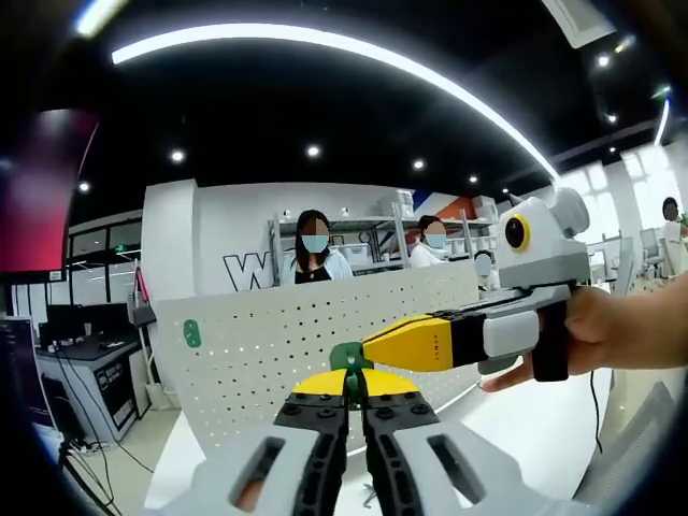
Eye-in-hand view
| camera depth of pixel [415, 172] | 3.55 metres |
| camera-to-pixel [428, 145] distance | 2.95 metres |
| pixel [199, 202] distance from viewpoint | 2.35 metres |
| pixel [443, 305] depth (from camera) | 0.48 metres |
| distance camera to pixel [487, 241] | 3.67 metres |
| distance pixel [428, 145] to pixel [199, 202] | 3.30 metres |
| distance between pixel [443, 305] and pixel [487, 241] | 3.99 metres |
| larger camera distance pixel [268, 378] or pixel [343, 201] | Pixel [343, 201] |
